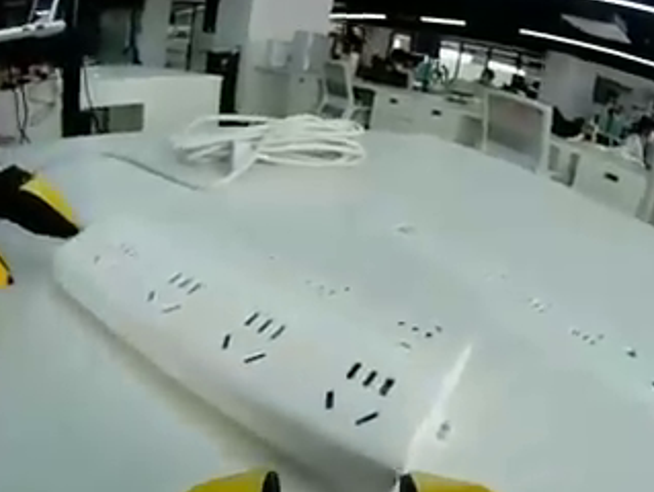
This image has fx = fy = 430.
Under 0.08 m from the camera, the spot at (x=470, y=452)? No
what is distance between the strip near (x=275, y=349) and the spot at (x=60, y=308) 0.130 m
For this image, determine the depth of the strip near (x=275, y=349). 0.157 m
